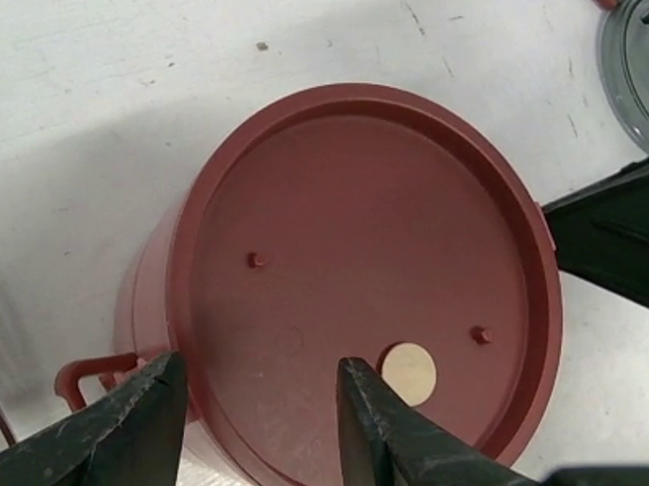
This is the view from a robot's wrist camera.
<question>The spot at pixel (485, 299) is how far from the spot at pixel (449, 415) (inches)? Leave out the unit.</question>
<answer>1.7</answer>
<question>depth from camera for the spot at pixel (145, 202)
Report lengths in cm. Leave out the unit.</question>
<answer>32.1</answer>
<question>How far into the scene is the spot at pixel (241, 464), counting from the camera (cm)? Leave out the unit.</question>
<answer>17.5</answer>
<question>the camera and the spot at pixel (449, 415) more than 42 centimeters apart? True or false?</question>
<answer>false</answer>
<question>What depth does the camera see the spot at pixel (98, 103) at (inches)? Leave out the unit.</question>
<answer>12.7</answer>
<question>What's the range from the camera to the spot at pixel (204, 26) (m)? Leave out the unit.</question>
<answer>0.358</answer>
